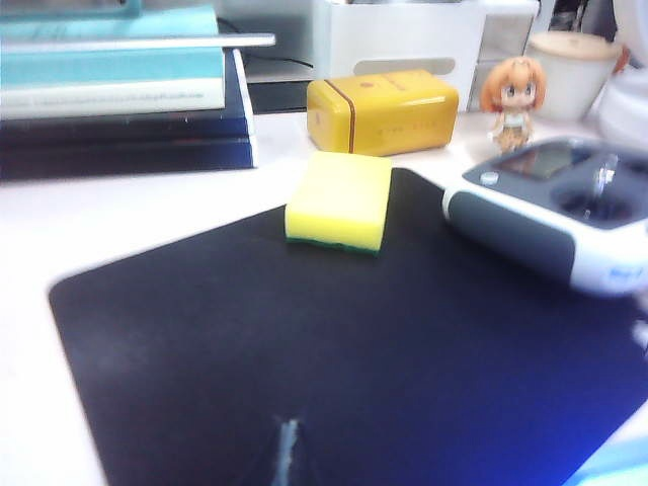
1. Say the move that gets the fingers lined up with the small orange-haired figurine.
16.8 cm right, 0.3 cm up.
2. Sideways adjustment for the bright yellow cleaning sponge?
1.0 cm right.
3. Sideways move to line up with the glossy golden-yellow case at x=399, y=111, please.
7.0 cm right.
4. What is the forward (approach-axis) distance from the jaw tips to the glossy golden-yellow case?
Approximately 38.6 cm.
5. How far away from the viewer does the small orange-haired figurine sit?
Approximately 41.4 cm.
6. Depth of the bright yellow cleaning sponge from the viewer?
Approximately 33.0 cm.
